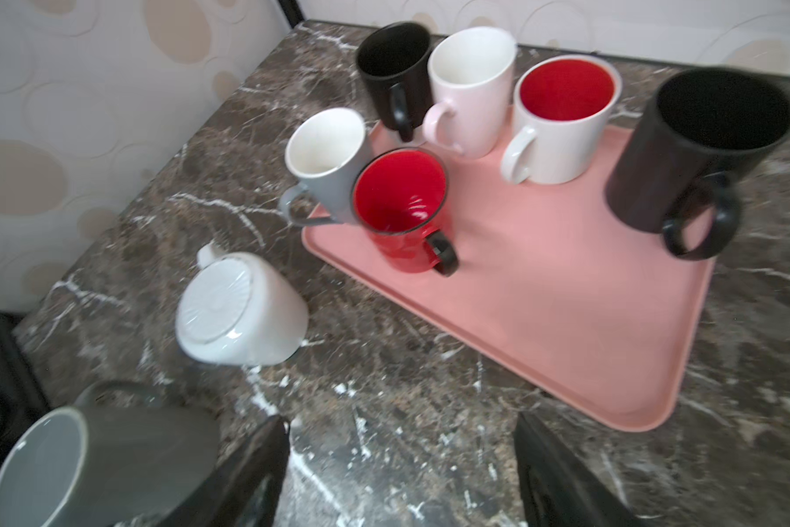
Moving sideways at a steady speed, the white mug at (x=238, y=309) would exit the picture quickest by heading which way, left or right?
Left.

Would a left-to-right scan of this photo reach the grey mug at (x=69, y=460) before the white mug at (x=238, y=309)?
Yes.

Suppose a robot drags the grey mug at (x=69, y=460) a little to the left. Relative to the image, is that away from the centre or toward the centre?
Away from the centre.

